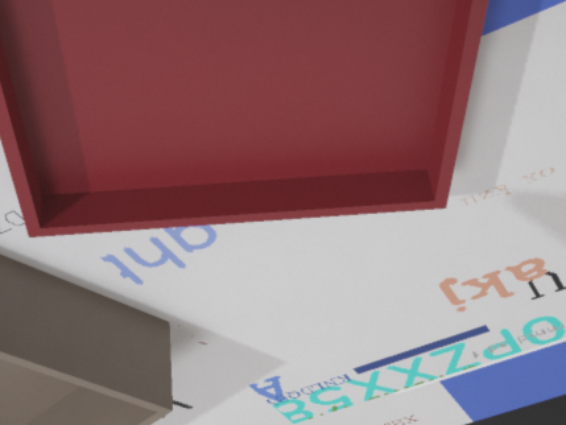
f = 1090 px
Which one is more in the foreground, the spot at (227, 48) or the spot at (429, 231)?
The spot at (227, 48).

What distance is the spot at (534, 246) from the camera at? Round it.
31 cm.

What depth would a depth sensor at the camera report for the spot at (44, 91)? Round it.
24 cm.

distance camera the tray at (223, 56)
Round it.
24 cm.

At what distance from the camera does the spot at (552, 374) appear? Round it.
37 cm.

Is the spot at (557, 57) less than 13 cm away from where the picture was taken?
No.

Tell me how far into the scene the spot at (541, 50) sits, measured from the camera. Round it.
25 cm.

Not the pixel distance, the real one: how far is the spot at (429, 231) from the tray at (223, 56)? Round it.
9 cm.

